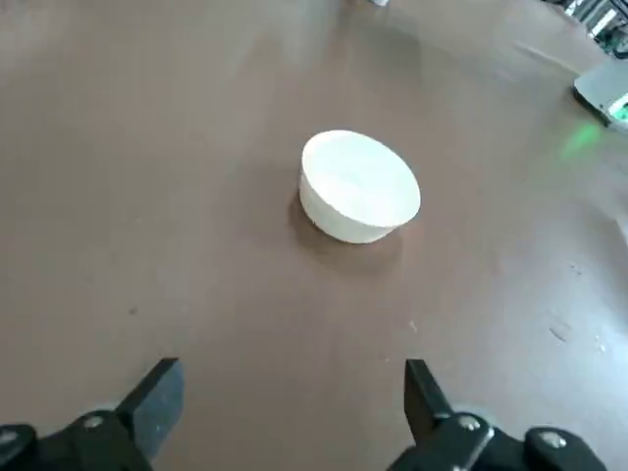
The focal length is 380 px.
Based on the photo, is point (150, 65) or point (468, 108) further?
point (468, 108)

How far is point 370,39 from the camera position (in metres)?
0.632

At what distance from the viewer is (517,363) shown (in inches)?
13.37

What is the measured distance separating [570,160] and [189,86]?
59.2 cm

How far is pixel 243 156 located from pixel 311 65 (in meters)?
0.224

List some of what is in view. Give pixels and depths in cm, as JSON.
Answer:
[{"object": "small round white bowl", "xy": [358, 187], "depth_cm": 39.8}]

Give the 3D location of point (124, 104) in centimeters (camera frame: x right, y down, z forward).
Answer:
(-18.5, -13.2, 36.4)

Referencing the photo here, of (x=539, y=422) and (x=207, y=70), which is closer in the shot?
(x=539, y=422)

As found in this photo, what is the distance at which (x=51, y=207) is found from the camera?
28.0 centimetres

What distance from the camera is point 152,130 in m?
0.357

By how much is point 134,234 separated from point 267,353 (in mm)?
136

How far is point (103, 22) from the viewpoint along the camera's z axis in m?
0.426

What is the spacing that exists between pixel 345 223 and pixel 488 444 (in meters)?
0.241

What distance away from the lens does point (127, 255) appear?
27.8cm

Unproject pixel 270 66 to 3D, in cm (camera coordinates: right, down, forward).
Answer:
(-5.8, -22.4, 48.5)

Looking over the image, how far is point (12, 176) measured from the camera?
28.4 cm

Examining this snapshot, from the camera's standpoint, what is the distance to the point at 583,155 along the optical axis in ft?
2.121

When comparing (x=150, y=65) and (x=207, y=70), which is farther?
(x=207, y=70)
